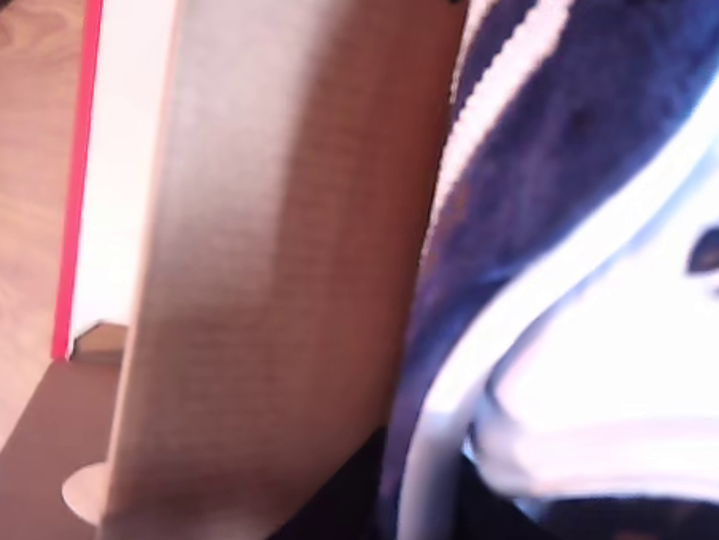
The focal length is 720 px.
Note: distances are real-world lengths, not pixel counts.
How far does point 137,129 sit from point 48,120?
13.1 centimetres

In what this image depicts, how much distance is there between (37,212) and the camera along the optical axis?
0.448m

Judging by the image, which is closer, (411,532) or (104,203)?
(411,532)

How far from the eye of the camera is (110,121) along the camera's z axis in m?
0.334

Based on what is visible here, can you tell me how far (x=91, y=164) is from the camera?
339 millimetres

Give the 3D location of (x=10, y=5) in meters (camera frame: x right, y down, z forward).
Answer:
(-0.220, -0.167, 0.479)

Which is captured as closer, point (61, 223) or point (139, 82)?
point (139, 82)

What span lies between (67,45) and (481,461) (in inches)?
15.74

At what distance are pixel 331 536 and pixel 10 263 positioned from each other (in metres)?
0.452

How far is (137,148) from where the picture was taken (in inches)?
13.24

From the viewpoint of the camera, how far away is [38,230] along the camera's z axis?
447 millimetres

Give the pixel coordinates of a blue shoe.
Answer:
(625, 231)

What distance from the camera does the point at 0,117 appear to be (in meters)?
0.492

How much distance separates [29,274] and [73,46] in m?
0.142

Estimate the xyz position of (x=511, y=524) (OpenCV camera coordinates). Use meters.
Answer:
(0.020, 0.033, 0.091)

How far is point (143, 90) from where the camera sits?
330 millimetres

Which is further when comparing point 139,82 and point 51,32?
point 51,32

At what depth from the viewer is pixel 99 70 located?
328 millimetres
